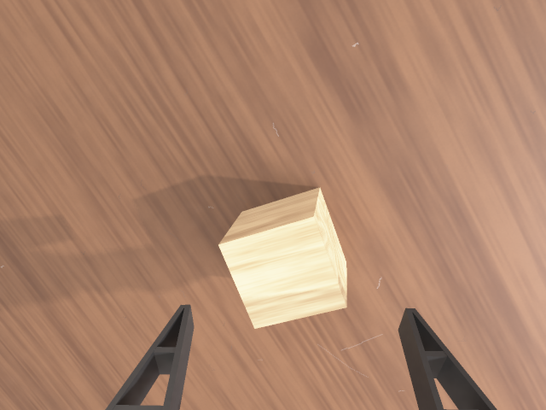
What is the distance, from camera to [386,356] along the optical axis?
0.20 meters

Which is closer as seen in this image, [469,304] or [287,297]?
[287,297]

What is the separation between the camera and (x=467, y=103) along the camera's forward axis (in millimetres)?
156

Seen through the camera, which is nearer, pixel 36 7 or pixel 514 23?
pixel 514 23

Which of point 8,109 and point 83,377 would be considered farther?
point 83,377

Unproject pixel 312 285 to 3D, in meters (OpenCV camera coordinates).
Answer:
(0.014, 0.029, 0.149)

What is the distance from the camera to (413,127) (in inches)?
6.36

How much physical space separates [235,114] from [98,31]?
0.214 feet

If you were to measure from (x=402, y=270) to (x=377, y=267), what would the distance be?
11 mm

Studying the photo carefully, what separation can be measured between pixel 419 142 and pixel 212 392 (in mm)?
163

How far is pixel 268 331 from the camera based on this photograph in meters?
0.20

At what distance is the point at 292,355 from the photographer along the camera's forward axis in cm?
20.4

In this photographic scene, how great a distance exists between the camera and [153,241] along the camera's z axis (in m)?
0.20

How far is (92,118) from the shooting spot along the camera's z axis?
0.599 feet

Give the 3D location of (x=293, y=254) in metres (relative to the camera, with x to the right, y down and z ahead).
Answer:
(0.007, 0.017, 0.147)

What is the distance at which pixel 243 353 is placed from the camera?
0.21 meters

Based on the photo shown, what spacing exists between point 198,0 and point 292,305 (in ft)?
0.40

